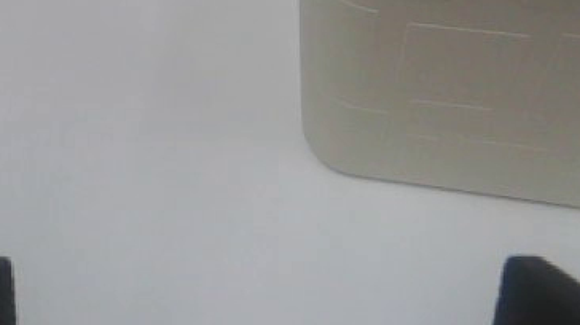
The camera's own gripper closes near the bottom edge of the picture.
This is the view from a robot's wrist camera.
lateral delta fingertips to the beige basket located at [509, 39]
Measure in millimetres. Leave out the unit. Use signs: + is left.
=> -104
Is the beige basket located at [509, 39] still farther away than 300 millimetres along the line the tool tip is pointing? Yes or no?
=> no
